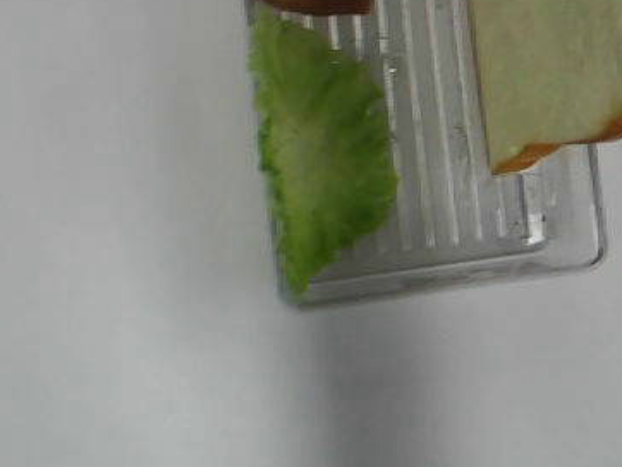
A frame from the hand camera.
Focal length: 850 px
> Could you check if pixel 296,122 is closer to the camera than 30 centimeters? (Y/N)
N.
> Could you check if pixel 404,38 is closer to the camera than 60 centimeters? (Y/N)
Y.
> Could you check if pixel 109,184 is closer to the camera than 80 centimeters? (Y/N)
Y.
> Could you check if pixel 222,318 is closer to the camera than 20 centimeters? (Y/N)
N.
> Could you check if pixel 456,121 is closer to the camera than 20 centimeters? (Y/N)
N.
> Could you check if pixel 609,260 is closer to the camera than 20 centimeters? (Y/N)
N.
